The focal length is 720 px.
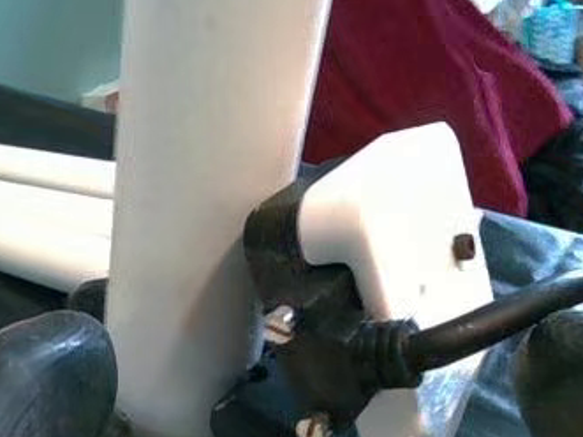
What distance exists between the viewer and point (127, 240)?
0.504 ft

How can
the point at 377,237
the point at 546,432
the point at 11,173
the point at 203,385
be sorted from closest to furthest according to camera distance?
the point at 546,432 < the point at 377,237 < the point at 203,385 < the point at 11,173

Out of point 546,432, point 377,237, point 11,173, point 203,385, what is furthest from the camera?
point 11,173

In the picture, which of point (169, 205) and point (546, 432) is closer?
point (546, 432)

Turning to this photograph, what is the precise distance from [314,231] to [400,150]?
2.5 cm

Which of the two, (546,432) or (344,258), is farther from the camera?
(344,258)

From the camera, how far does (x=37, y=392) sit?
0.072 m

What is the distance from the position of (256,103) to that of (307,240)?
2.9 centimetres

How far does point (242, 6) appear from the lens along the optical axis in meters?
0.131

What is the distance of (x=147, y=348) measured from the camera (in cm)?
15.8

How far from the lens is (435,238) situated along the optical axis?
137 mm

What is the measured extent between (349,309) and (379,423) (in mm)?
22

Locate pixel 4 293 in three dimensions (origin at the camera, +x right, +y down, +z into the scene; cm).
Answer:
(-14.4, 3.7, 34.8)

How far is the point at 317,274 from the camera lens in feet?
0.415

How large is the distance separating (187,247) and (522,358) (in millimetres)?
71

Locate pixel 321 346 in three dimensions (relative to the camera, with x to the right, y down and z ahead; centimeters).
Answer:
(0.5, 2.2, 12.3)

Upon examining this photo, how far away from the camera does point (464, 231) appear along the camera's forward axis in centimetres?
14.6

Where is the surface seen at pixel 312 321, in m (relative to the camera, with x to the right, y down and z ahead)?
(0.004, 0.018, 0.123)

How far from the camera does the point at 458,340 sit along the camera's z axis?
4.45 inches

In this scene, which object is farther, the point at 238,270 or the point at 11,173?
the point at 11,173

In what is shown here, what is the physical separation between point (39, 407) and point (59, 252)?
0.291m

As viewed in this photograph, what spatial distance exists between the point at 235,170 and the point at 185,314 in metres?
0.034

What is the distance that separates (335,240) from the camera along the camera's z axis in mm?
123
